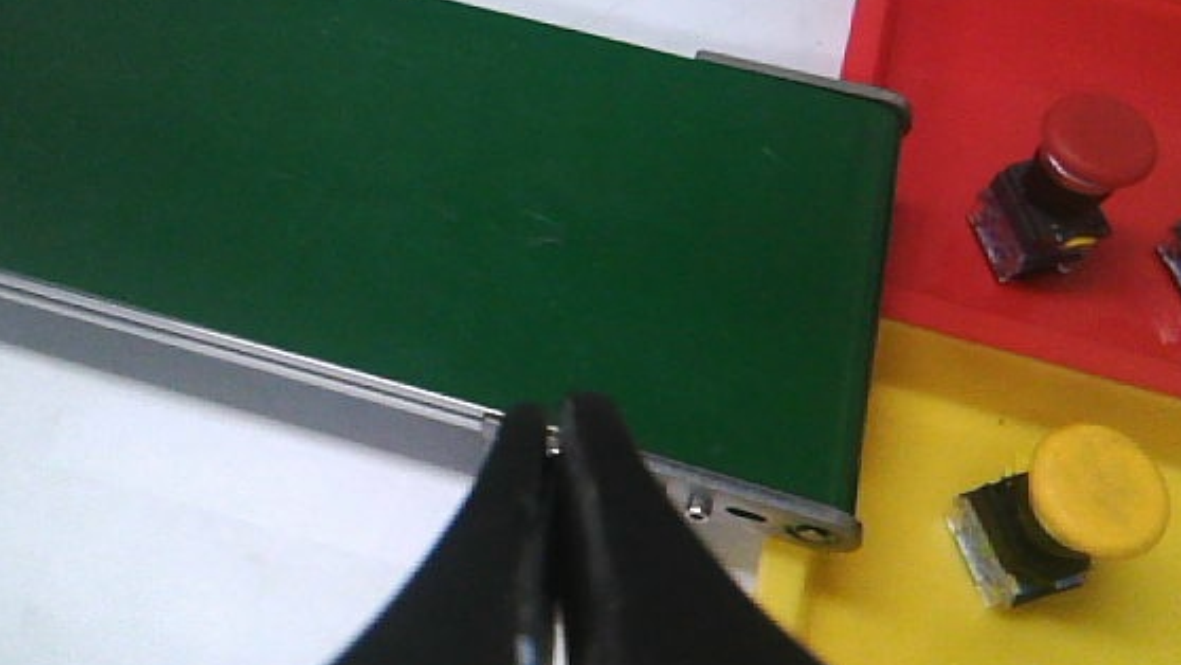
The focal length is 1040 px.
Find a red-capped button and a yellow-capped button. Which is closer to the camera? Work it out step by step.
Red-capped button: pixel (1097, 147), depth ≈ 35.0 cm
Yellow-capped button: pixel (1097, 488), depth ≈ 29.1 cm
Comparison: 29.1 < 35.0
Closer to the camera: yellow-capped button
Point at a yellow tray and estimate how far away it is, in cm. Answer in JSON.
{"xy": [1135, 646], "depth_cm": 33.9}
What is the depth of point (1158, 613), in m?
0.344
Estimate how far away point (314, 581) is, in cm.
34.6
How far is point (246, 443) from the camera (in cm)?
37.0
